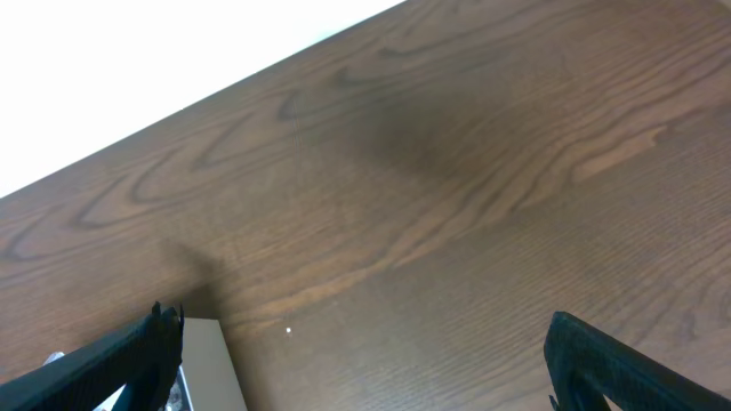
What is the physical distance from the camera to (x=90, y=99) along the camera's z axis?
1.616ft

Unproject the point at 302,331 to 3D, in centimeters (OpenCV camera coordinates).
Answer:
(-6.7, 14.3, 41.3)

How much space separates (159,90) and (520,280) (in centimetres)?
52.8

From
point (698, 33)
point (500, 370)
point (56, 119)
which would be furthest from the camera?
point (56, 119)

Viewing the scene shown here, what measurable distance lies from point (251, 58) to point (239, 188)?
194 millimetres

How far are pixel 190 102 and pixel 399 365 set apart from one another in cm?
46.9

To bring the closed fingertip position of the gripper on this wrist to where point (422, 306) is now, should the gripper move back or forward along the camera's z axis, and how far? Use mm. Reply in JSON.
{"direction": "forward", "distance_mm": 303}

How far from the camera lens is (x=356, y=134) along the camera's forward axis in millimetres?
483

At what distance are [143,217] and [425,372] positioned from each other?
1.360 feet

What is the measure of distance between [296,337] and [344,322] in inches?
2.24

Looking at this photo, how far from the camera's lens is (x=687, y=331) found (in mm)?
345

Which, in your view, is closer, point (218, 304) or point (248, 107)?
point (218, 304)

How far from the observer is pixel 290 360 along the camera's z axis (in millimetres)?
405

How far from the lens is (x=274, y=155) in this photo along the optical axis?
49.6 centimetres

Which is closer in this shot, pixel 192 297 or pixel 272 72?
pixel 192 297

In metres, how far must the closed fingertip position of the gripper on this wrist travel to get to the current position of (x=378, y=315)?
0.321

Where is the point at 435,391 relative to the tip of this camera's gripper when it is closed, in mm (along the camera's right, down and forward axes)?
(74, 153, 274)

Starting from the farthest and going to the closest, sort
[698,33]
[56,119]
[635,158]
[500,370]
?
[56,119]
[698,33]
[635,158]
[500,370]

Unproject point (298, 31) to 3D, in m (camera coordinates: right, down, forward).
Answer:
(-0.090, -0.246, 0.525)

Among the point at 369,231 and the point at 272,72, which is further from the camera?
the point at 272,72

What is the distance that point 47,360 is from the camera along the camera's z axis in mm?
444

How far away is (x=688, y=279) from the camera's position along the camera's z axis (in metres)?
0.359

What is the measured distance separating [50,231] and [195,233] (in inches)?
9.25

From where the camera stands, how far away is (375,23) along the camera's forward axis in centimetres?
54.0

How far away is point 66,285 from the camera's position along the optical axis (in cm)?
49.0

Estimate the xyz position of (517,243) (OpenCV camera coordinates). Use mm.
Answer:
(169, 43, 400)

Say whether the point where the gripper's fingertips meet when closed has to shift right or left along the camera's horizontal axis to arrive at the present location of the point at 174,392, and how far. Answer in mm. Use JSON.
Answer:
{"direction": "left", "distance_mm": 165}
